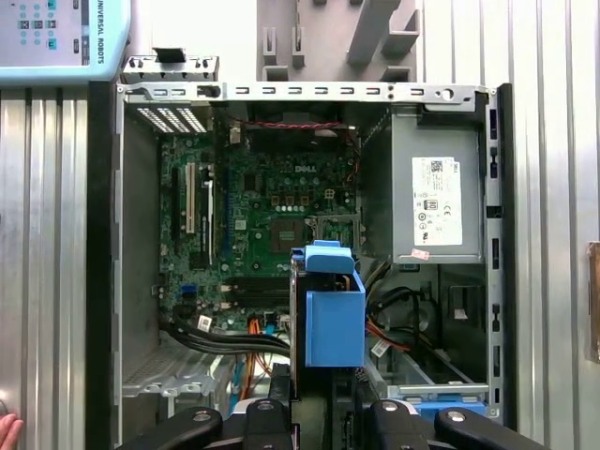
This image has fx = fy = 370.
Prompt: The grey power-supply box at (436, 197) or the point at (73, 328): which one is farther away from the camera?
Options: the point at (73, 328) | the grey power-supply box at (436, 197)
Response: the point at (73, 328)

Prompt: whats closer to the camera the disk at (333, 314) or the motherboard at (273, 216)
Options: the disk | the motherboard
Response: the disk

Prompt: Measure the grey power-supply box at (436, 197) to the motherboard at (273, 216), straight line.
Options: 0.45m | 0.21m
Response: 0.21m

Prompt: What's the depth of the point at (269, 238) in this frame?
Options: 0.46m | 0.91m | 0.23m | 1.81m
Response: 0.46m

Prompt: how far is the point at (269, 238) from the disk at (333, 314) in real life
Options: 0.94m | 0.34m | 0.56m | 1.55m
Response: 0.34m

